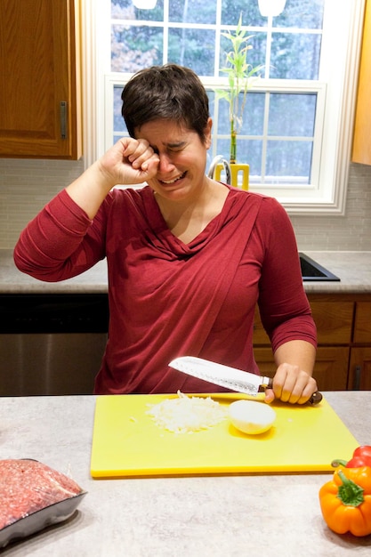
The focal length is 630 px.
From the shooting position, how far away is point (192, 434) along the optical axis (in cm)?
124

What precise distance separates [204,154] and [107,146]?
5.49ft

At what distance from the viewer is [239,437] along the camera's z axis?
1.23 metres

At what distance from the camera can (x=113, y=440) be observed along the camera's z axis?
1212 millimetres

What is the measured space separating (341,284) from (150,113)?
1336 millimetres

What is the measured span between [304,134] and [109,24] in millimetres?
1102

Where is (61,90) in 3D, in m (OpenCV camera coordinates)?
(-0.48, -0.73, 2.45)

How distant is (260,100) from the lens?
3.17 m

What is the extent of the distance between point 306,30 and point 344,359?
164 cm

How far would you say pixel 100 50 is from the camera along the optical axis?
2990mm

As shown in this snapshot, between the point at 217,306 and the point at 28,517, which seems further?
the point at 217,306

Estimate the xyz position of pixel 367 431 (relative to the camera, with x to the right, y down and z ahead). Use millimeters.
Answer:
(372, 313, 1284)

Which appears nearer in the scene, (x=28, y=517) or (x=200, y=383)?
(x=28, y=517)

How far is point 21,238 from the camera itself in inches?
58.5

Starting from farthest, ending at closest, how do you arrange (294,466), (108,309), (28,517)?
(108,309), (294,466), (28,517)

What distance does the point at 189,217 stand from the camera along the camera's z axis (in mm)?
1609

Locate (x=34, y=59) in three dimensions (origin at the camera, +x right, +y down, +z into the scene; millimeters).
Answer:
(-581, -843, 2420)

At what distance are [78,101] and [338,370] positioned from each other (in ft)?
5.03

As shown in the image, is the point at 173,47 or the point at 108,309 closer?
the point at 108,309

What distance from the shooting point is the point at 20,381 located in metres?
2.51

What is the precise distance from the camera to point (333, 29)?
3078 mm

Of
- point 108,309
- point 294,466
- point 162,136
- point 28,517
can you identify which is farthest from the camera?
point 108,309

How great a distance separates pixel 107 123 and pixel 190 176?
1706mm
